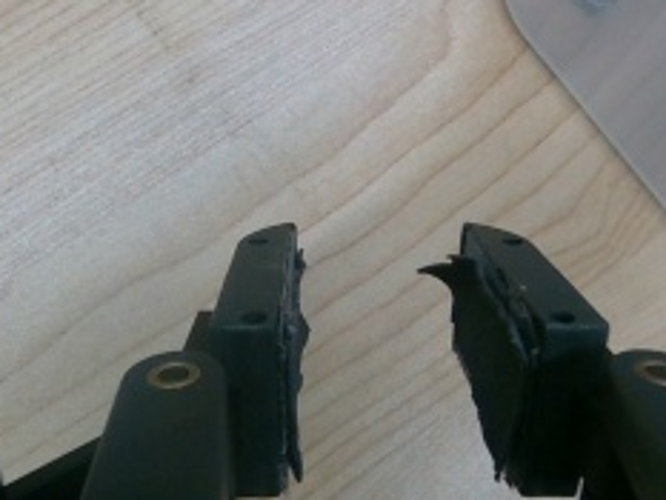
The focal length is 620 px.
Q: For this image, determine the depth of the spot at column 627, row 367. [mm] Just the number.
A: 75
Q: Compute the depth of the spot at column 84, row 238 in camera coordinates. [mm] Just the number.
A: 148
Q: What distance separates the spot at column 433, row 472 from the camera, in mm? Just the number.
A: 145
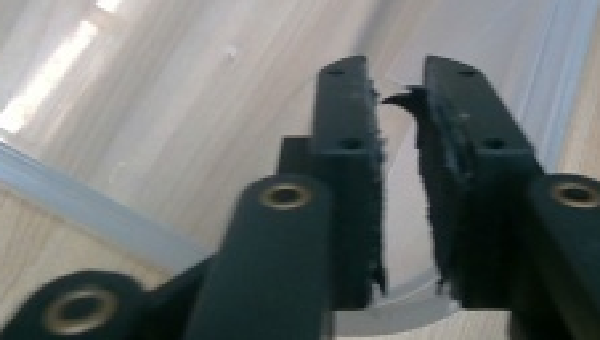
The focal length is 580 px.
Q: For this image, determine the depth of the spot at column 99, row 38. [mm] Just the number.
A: 196
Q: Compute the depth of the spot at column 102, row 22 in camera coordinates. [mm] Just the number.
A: 198
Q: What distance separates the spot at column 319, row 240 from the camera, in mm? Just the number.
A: 69
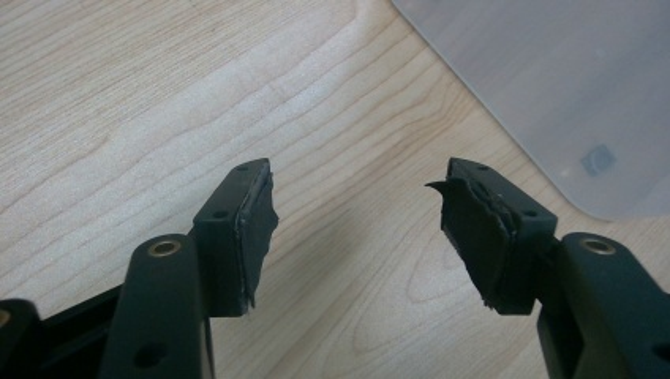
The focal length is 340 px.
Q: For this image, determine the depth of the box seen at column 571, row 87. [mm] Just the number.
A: 173
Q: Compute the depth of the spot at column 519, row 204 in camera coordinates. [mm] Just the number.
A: 79
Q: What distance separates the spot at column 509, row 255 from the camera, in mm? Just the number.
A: 76
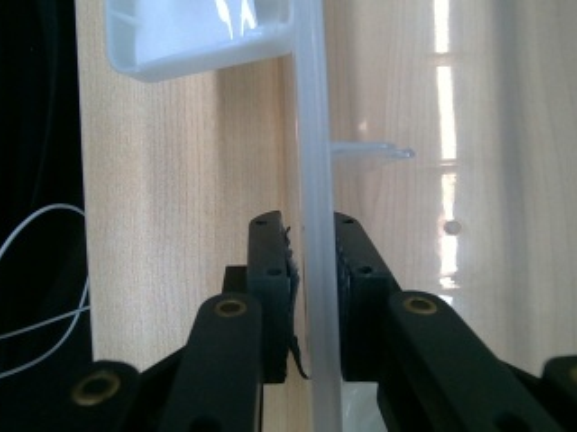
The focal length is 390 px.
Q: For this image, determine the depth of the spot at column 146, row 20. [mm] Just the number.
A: 98
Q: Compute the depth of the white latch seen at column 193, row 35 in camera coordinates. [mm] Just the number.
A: 92
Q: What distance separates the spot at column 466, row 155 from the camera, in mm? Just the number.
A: 174
